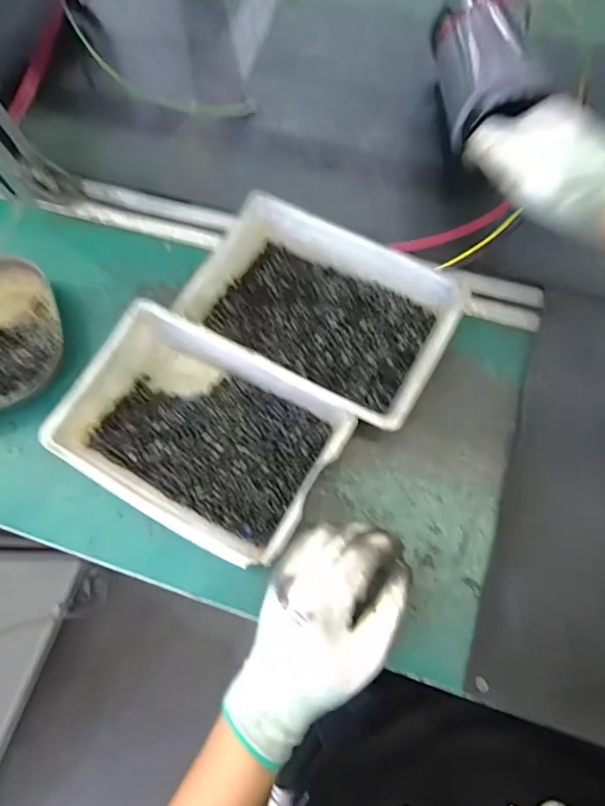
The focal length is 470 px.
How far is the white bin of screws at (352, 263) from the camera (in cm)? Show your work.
Endpoints: (217, 244), (435, 368)
Real size: about 21.7 cm
Apparent size = sqrt((435 - 217)^2 + (368 - 244)^2) = 251 px
Depth = focal length * real size / apparent size = 470 * 21.7 / 251 = 40.6 cm
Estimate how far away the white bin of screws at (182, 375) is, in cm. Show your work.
Endpoints: (79, 376), (303, 513)
Real size: about 21.2 cm
Apparent size = sqrt((303 - 79)^2 + (513 - 376)^2) = 263 px
Depth = focal length * real size / apparent size = 470 * 21.2 / 263 = 37.9 cm
